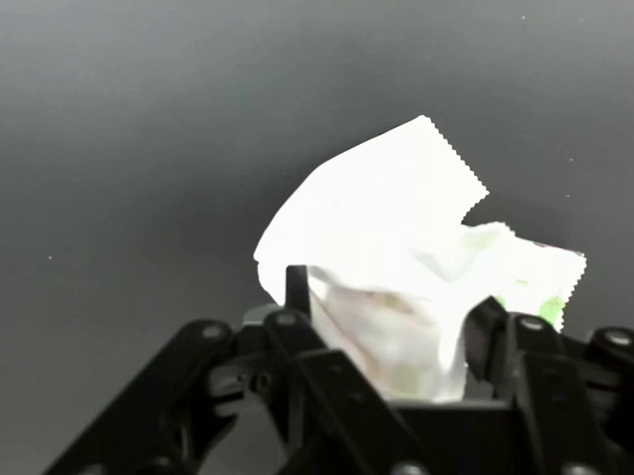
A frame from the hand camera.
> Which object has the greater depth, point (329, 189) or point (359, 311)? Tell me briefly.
Point (329, 189) is further away.
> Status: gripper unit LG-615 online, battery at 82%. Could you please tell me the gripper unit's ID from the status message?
The gripper unit's ID is LG-615.
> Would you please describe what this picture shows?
A black robotic gripper is positioned at a crumpled white item with zigzag edges and some green spots, which lies on a plain dark surface.
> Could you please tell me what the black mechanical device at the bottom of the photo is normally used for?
It is a gripper, normally used for grasping and holding objects.
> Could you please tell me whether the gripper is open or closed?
The gripper is open, with a wide gap between its fingers.
